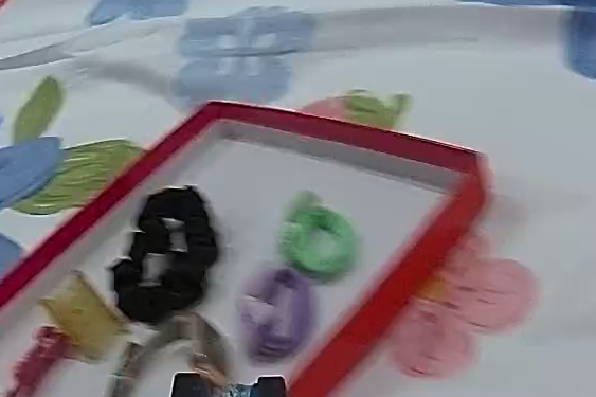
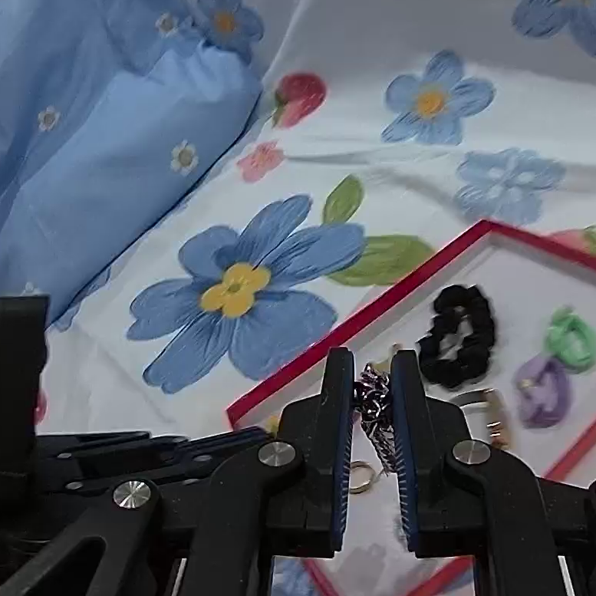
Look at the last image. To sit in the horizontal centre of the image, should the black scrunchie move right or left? Left.
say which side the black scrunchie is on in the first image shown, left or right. Left.
